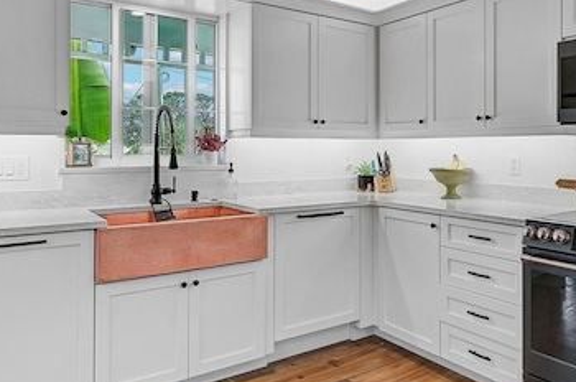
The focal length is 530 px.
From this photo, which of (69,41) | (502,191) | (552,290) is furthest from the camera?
(502,191)

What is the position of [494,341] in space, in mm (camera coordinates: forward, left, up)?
(2723, -1073, -775)

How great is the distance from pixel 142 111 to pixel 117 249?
1129 mm

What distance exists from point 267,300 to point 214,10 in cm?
189

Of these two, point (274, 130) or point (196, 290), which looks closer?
point (196, 290)

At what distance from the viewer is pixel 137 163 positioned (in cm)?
343

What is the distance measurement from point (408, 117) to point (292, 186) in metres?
0.98

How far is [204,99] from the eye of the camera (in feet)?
12.0

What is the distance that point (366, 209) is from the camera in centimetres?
348

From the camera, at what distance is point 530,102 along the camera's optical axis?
2783 mm

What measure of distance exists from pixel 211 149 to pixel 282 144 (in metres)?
0.56

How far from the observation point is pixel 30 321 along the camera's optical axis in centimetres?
250

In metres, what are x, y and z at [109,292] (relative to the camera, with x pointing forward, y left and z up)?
(2.67, 0.83, -0.47)

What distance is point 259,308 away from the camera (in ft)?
10.2

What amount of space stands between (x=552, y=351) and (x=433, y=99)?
1.70 meters

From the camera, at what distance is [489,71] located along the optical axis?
9.81 ft

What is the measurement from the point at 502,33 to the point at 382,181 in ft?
4.74

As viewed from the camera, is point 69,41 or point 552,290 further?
point 69,41

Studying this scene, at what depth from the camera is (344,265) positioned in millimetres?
3407

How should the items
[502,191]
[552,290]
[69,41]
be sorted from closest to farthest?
[552,290] < [69,41] < [502,191]

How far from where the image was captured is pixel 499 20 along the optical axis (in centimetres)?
290

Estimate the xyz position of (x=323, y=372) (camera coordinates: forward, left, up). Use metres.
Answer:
(3.15, -0.22, -1.04)
